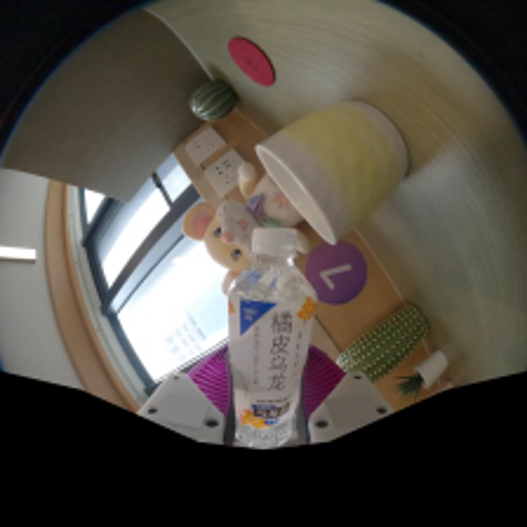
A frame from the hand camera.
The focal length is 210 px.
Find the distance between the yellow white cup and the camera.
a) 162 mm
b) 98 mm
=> b
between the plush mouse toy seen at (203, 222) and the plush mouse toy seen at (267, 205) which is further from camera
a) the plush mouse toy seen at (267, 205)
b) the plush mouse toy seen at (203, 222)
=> b
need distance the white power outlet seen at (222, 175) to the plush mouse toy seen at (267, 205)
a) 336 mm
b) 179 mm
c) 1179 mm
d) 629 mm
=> b
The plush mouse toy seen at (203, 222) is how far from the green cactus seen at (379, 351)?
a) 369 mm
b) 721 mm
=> a
